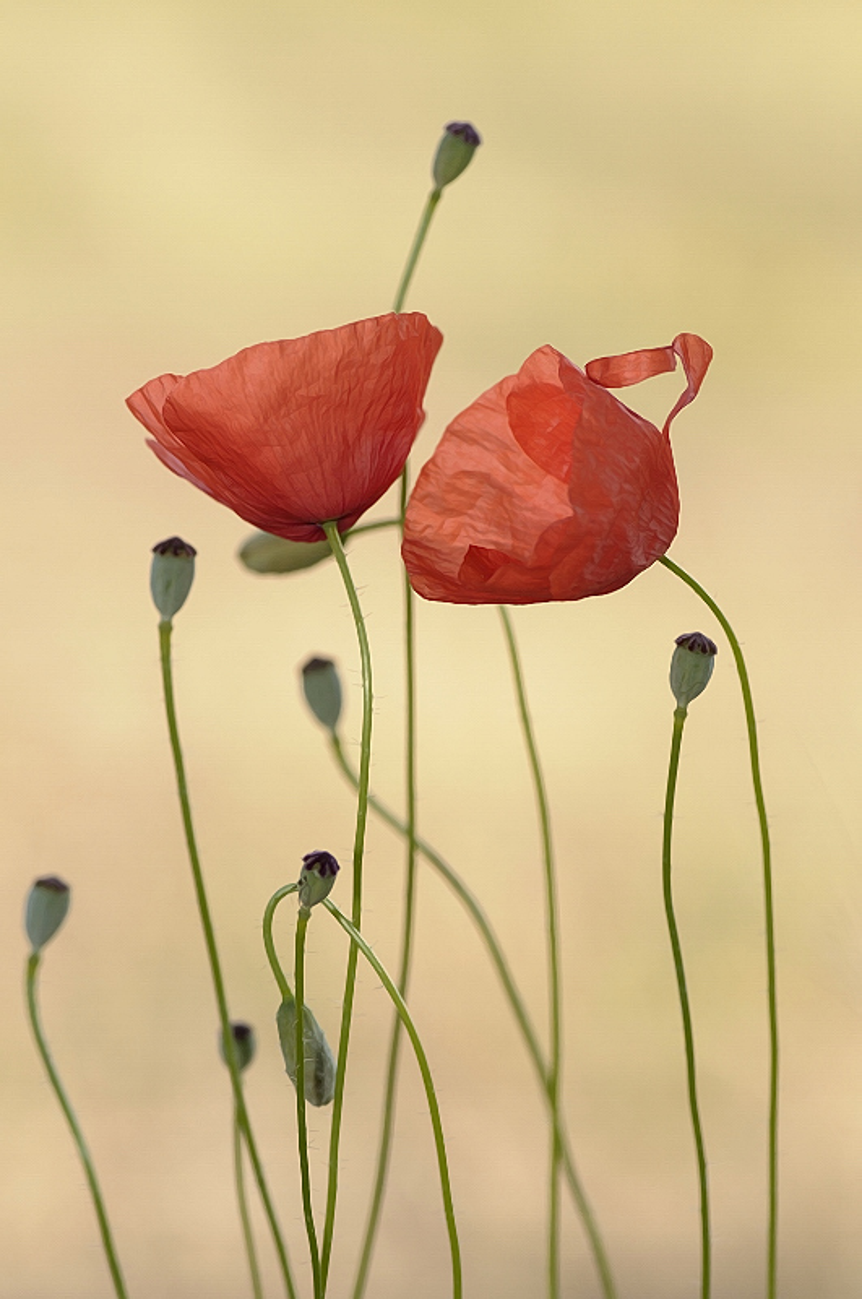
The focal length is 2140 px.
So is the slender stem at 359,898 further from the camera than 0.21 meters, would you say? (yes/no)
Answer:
Yes.
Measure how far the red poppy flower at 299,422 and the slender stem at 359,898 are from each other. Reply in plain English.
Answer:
From the red poppy flower at 299,422 to the slender stem at 359,898 it is 0.090 meters.
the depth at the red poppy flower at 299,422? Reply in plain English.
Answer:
The red poppy flower at 299,422 lies at roughly 0.404 meters from the camera.
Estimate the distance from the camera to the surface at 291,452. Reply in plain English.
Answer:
From the lens, the surface at 291,452 is about 0.407 meters away.
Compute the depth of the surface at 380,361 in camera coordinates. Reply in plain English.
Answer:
The range from the camera to the surface at 380,361 is 0.403 meters.
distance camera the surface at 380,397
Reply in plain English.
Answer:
Looking through the camera, the surface at 380,397 is about 0.407 meters away.
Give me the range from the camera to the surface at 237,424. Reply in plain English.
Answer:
The surface at 237,424 is at a depth of 0.403 meters.
